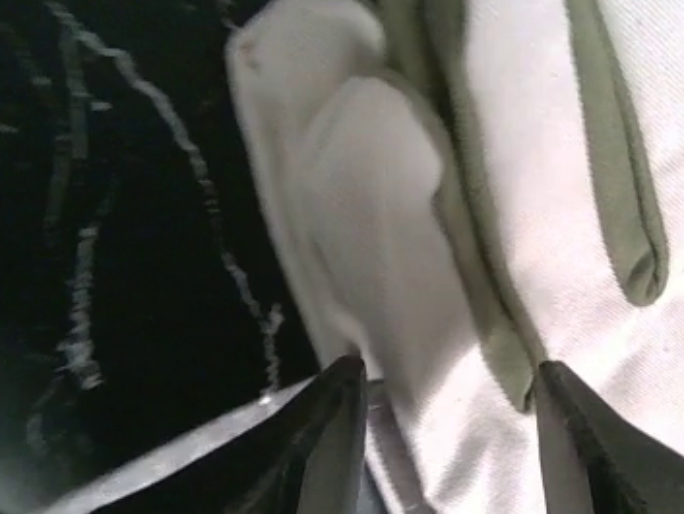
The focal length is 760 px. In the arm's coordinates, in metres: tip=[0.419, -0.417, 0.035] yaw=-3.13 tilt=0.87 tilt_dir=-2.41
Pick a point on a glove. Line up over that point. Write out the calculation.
Glove: at (626, 138)
Going straight down, the gripper lands at: (450, 375)
Offset right in the picture ≈ 0.031 m
Offset up in the picture ≈ 0.045 m
Picture right, in the arm's axes = (cos(yaw), sin(yaw)) = (cos(-3.13), sin(-3.13)) = (-1.000, -0.012)
Picture up, in the arm's axes = (-sin(yaw), cos(yaw)) = (0.012, -1.000)
Move = offset right × picture right + offset up × picture up = 0.031 × (-1.000, -0.012) + 0.045 × (0.012, -1.000) = (-0.030, -0.045) m
Goal = tip + move = (0.419, -0.417) + (-0.030, -0.045) = (0.389, -0.462) m
Length of the move = √((-0.030)² + (-0.045)²) = 0.054 m
Lined up to begin with (within 0.02 m)? 0.054 ≥ 0.02, so no
